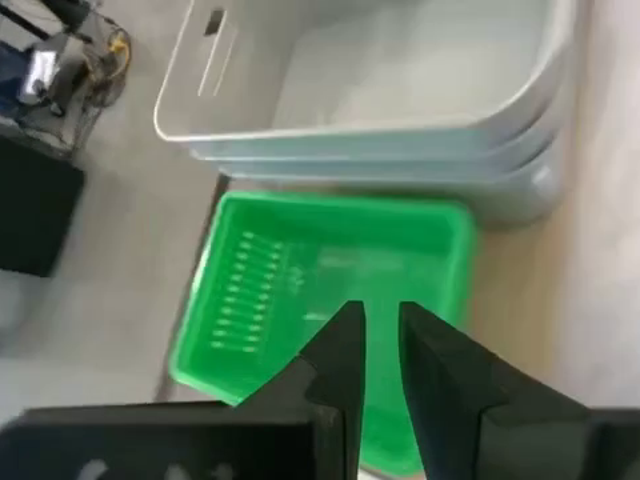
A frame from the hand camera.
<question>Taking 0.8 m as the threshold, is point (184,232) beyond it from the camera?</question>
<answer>Yes.</answer>
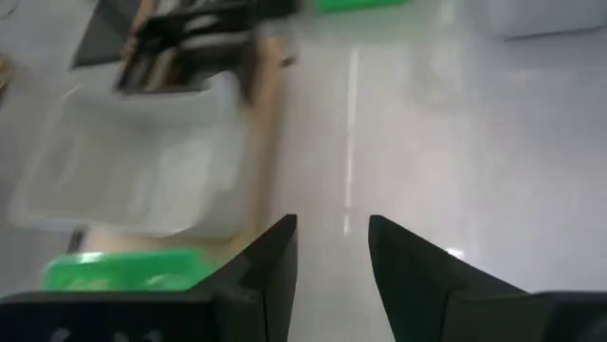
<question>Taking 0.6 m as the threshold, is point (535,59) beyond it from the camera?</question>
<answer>No.</answer>
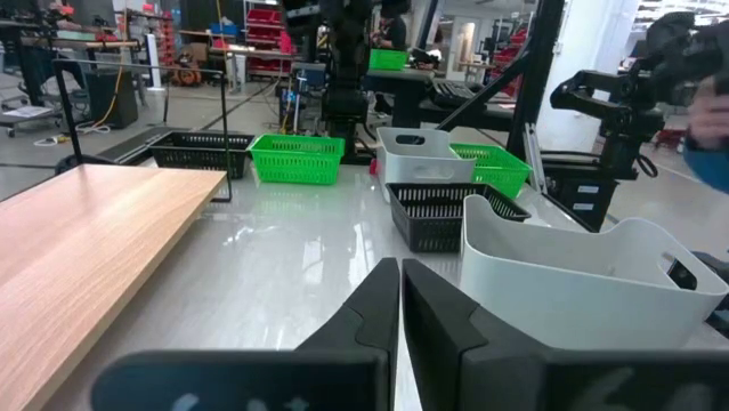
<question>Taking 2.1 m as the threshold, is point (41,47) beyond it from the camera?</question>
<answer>Yes.</answer>
